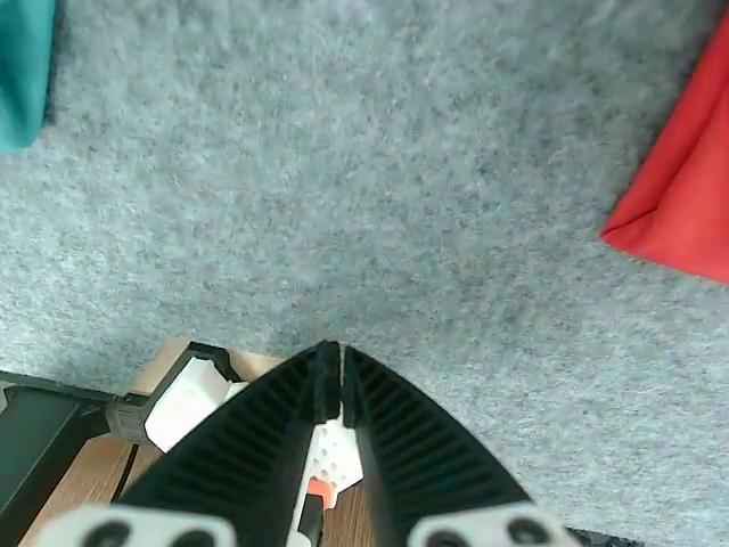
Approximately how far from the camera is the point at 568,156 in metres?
0.155

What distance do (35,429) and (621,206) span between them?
275 mm

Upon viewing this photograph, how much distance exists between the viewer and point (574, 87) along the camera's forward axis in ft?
0.470

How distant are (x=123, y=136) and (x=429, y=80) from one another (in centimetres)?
10.3

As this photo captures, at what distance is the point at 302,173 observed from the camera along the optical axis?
17.2 cm

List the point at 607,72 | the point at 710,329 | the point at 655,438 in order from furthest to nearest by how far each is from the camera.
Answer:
the point at 655,438
the point at 710,329
the point at 607,72

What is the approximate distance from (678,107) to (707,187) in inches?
0.91

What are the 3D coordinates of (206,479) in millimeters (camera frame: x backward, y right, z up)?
(-86, -28, -34)

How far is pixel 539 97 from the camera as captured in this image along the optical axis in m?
0.146

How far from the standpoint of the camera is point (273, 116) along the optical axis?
161mm

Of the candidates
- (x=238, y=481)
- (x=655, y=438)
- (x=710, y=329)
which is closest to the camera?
(x=238, y=481)

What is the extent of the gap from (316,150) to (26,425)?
0.207 meters

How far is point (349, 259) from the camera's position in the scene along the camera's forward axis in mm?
190

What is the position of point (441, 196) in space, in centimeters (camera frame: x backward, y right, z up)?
(-17.0, 2.2, 2.6)

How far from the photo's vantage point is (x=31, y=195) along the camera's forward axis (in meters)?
0.194

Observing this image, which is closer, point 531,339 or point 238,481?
point 238,481

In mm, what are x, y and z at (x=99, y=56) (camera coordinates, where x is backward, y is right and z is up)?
(-157, -84, 66)

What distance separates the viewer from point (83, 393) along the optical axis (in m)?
0.268

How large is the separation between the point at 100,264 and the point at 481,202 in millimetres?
154

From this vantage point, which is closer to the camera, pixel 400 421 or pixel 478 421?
pixel 400 421

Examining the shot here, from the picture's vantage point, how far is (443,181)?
6.55 inches

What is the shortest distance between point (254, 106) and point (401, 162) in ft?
0.160

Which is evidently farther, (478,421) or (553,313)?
(478,421)
